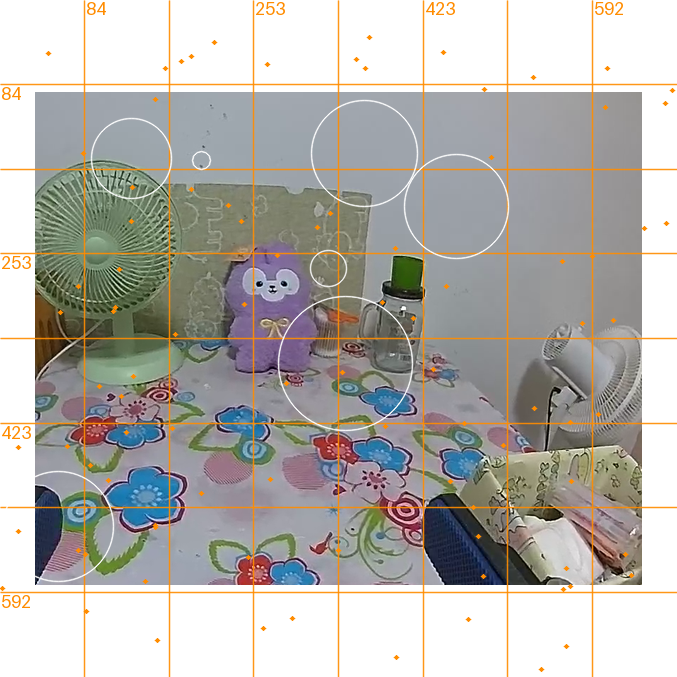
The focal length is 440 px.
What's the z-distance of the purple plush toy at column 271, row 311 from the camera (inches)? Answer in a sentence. It's 26.1 inches away.
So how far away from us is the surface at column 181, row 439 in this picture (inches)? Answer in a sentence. I'd say 18.7 inches.
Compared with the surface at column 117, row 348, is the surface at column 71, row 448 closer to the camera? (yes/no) yes
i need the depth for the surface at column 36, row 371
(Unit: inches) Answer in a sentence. That's 26.0 inches.
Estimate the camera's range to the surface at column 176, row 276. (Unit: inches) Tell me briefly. Depth: 28.5 inches.
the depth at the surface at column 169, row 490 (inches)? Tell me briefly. Looks like 15.3 inches.
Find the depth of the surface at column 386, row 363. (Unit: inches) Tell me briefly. About 28.6 inches.
